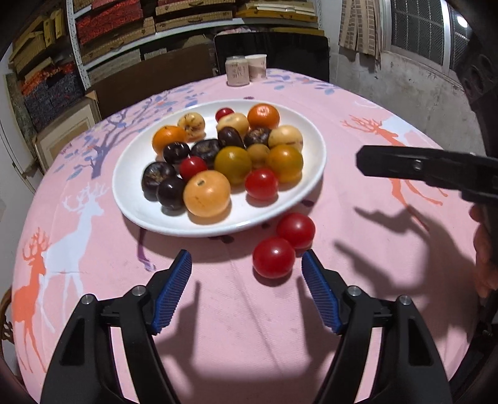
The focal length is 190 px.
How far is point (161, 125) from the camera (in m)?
0.265
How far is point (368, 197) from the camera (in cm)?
18.0
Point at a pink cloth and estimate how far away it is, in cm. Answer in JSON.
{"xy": [241, 340], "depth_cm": 10.9}
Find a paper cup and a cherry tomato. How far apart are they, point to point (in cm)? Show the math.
Paper cup: at (256, 62), depth ~ 44.5 cm
Cherry tomato: at (274, 257), depth ~ 12.5 cm
Gap across the image ~ 45.2 cm
Depth gap = 44.5 - 12.5 = 32.0 cm
Total distance = sqrt(gap across the image**2 + depth gap**2) = sqrt(45.2**2 + 32.0**2) = 55.4 cm
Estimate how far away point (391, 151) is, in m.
0.081
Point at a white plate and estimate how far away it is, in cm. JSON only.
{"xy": [139, 205], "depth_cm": 17.4}
